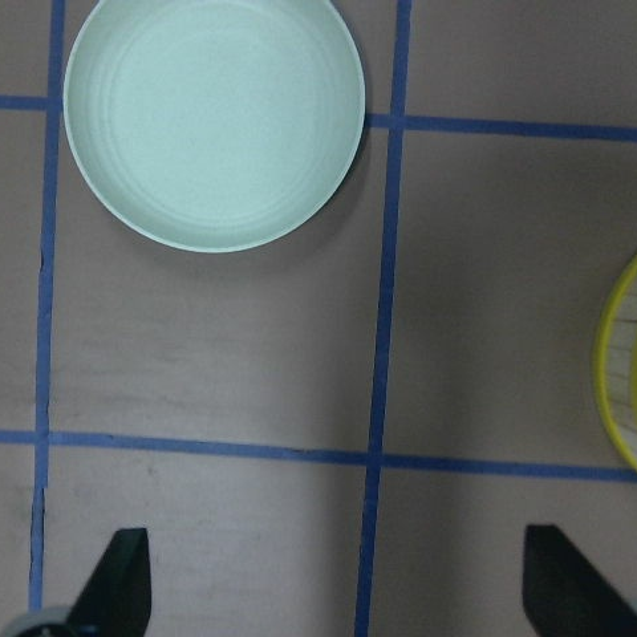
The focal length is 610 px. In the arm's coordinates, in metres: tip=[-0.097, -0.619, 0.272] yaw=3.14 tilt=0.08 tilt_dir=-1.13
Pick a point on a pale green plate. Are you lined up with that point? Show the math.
Pale green plate: pixel (215, 112)
Where the gripper would land: (316, 388)
Error right in the picture ≈ -0.069 m
Error up in the picture ≈ 0.196 m
Picture right, in the arm's axes = (cos(yaw), sin(yaw)) = (cos(3.14), sin(3.14)) = (-1.000, 0.002)
Picture up, in the arm's axes = (-sin(yaw), cos(yaw)) = (-0.002, -1.000)
Move = error right · picture right + error up · picture up = -0.069 · (-1.000, 0.002) + 0.196 · (-0.002, -1.000) = (0.069, -0.196) m
Goal = tip + move = (-0.097, -0.619) + (0.069, -0.196) = (-0.028, -0.815) m
Length of the move = √(0.069² + (-0.196)²) = 0.208 m
Lined up (within 0.02 m)? 0.208 ≥ 0.02, so no
